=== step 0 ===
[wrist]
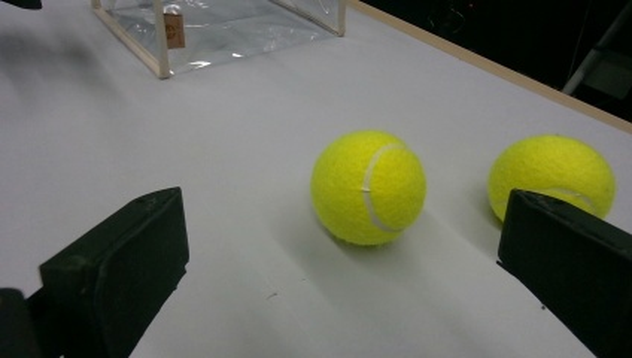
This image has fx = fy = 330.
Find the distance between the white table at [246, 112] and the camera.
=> 11.5 inches.
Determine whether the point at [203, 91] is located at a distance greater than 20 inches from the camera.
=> Nope.
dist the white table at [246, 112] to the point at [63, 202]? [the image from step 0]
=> 5.9 inches.
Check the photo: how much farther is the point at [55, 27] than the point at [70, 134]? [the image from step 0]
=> 4.8 inches.
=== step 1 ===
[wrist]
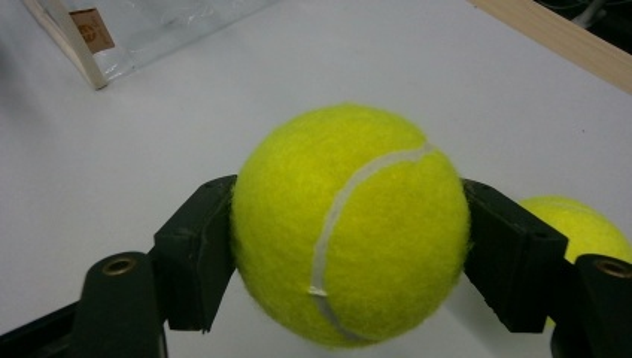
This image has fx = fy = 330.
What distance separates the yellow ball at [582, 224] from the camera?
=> 5.9 inches.
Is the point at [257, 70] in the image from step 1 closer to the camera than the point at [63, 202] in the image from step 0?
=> Nope.
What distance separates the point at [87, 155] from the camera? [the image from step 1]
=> 9.1 inches.
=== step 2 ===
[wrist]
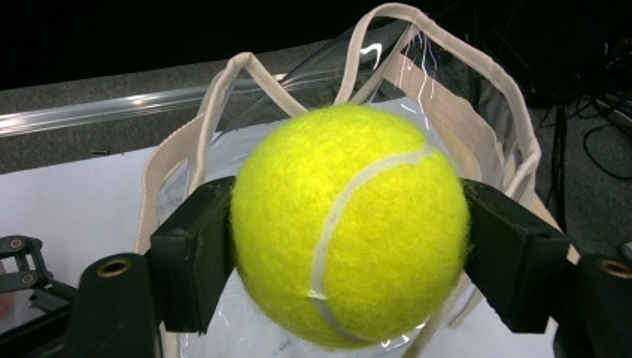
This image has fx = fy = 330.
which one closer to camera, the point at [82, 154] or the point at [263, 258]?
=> The point at [263, 258].
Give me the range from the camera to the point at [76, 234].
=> 12.2 inches.
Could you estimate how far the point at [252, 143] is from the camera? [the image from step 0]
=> 10.3 inches.
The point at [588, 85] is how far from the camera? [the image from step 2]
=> 53.4 inches.
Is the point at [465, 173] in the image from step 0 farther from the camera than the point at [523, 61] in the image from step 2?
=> Nope.
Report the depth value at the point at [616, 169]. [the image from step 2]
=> 49.9 inches.
